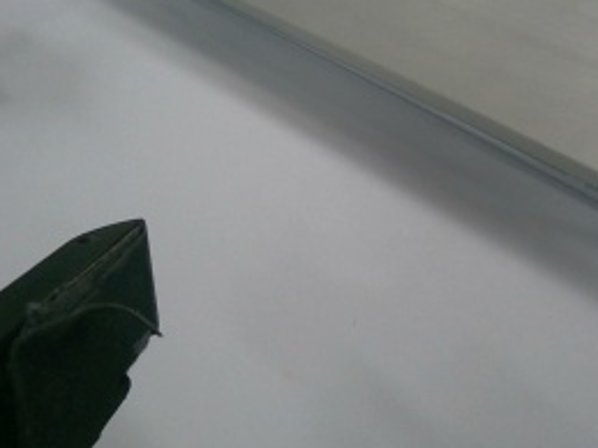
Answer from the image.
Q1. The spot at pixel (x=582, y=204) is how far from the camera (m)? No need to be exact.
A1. 0.20m

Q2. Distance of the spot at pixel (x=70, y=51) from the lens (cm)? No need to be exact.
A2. 33cm

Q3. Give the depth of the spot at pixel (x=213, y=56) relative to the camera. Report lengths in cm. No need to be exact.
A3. 30cm

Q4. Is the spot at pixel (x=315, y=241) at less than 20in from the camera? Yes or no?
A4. yes

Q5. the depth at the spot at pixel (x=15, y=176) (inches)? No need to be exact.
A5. 11in

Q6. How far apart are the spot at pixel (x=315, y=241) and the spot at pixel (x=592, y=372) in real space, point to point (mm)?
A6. 115mm

